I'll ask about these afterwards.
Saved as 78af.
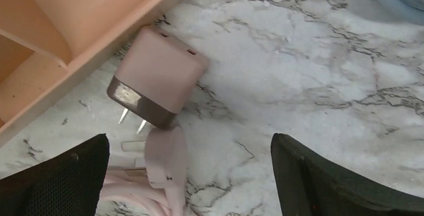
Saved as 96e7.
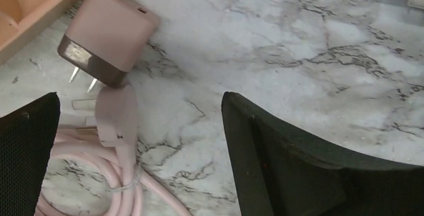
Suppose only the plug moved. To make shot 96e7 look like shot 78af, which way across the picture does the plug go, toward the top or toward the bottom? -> toward the bottom
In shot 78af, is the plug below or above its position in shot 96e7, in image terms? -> below
